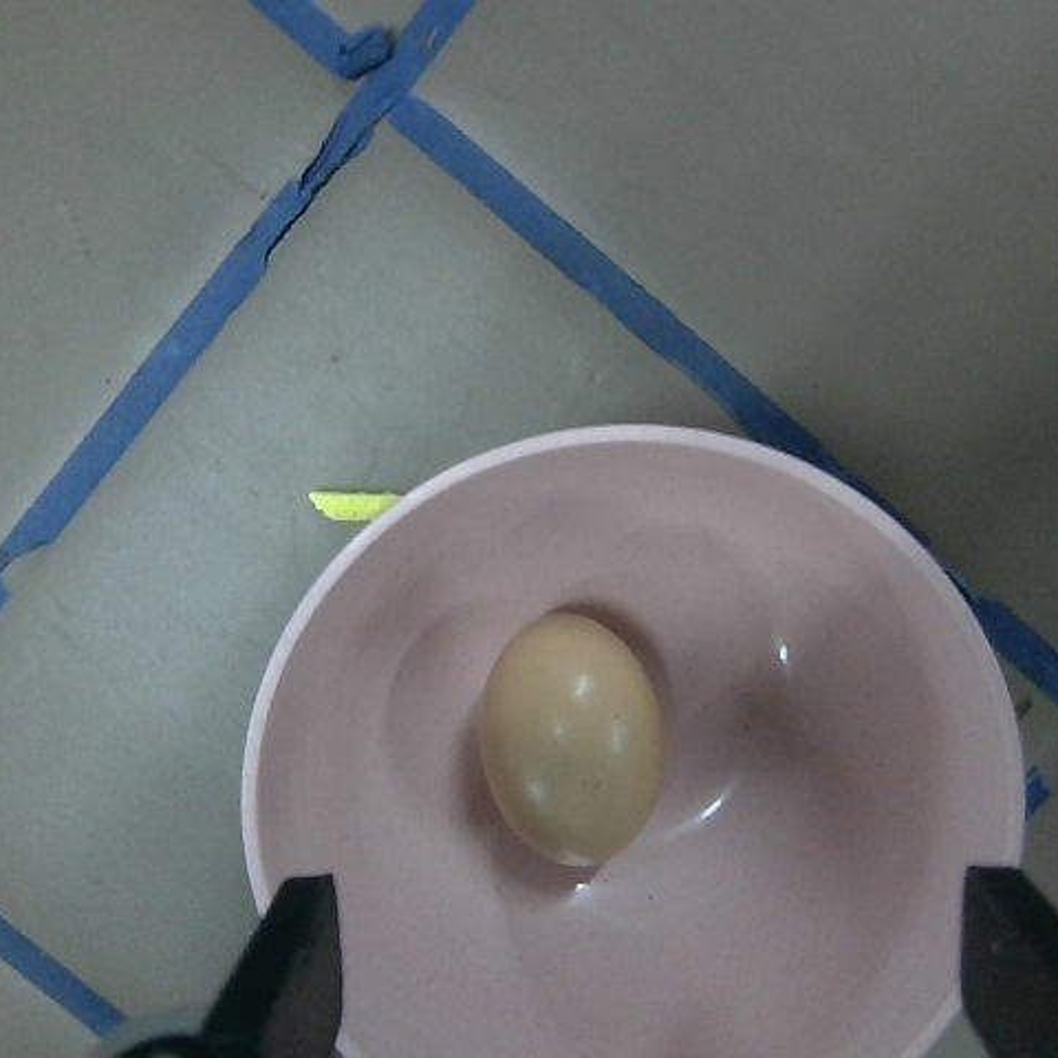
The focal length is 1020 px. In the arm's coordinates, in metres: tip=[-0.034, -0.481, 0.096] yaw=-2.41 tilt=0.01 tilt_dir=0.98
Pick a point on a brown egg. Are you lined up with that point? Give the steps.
Brown egg: at (569, 721)
Spot straight below the gripper: (622, 758)
Gap right in the picture ≈ -0.012 m
Gap up in the picture ≈ 0.008 m
Picture right, in the arm's axes = (cos(yaw), sin(yaw)) = (cos(-2.41), sin(-2.41)) = (-0.744, -0.668)
Picture up, in the arm's axes = (-sin(yaw), cos(yaw)) = (0.668, -0.744)
Move = gap right × picture right + gap up × picture up = -0.012 × (-0.744, -0.668) + 0.008 × (0.668, -0.744) = (0.014, 0.002) m
New position = tip + move = (-0.034, -0.481) + (0.014, 0.002) = (-0.020, -0.479) m
Length of the move = √(0.014² + 0.002²) = 0.014 m
Lined up (within 0.02 m)? 0.014 < 0.02, so yes
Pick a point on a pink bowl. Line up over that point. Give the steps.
Pink bowl: at (781, 913)
Spot straight below the gripper: (622, 758)
Gap right in the picture ≈ 0.036 m
Gap up in the picture ≈ -0.038 m
Picture right, in the arm's axes = (cos(yaw), sin(yaw)) = (cos(-2.41), sin(-2.41)) = (-0.744, -0.668)
Picture up, in the arm's axes = (-sin(yaw), cos(yaw)) = (0.668, -0.744)
Move = gap right × picture right + gap up × picture up = 0.036 × (-0.744, -0.668) + (-0.038) × (0.668, -0.744) = (-0.052, 0.004) m
New position = tip + move = (-0.034, -0.481) + (-0.052, 0.004) = (-0.086, -0.477) m
Length of the move = √((-0.052)² + 0.004²) = 0.052 m
Lined up already (within 0.02 m)? 0.052 ≥ 0.02, so no
